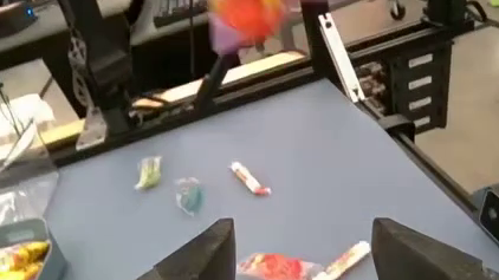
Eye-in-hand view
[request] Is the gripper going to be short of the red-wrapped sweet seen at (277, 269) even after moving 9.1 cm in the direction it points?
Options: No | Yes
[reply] Yes
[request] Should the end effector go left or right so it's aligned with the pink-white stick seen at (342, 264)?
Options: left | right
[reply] right
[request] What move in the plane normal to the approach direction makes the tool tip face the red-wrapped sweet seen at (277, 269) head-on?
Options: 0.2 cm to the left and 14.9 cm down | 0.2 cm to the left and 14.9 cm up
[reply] 0.2 cm to the left and 14.9 cm down
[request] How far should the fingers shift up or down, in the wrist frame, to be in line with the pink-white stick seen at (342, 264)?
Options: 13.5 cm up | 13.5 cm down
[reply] 13.5 cm down
